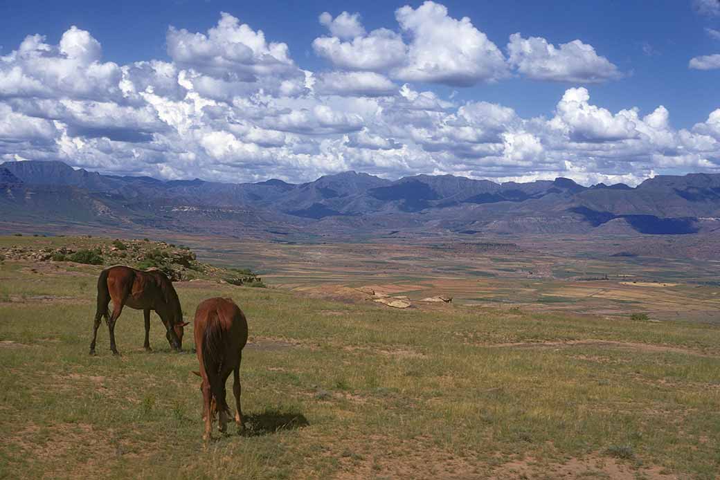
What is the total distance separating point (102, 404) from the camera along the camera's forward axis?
44.1 ft

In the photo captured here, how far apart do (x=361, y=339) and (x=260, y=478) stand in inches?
625

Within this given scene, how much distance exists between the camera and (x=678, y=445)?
45.4 feet

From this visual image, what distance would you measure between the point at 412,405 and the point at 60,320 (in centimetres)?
1470

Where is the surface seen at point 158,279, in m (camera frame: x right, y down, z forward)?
(-5.91, 1.15, 19.89)

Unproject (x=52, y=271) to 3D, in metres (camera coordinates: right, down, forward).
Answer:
(-20.70, 2.12, 45.53)

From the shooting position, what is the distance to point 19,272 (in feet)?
140

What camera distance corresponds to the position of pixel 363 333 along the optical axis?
27750 millimetres

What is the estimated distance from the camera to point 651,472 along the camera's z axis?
12.3 m

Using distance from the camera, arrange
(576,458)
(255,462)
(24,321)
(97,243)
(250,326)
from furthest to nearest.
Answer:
(97,243) → (250,326) → (24,321) → (576,458) → (255,462)

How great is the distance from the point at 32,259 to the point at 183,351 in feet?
124

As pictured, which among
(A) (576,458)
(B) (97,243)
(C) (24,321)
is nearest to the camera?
(A) (576,458)

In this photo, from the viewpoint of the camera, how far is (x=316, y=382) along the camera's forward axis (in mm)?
17500

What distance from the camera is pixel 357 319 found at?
33.2m

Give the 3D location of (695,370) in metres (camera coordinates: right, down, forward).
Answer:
(11.61, 4.52, 23.44)

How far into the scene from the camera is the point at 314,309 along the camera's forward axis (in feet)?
121

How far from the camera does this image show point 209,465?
10578 mm

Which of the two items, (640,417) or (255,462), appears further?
(640,417)

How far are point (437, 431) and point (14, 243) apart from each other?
63485 mm

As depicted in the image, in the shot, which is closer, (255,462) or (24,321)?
(255,462)

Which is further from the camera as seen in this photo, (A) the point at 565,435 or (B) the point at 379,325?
(B) the point at 379,325

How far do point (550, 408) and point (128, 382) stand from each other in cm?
996

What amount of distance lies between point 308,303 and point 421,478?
2921 centimetres
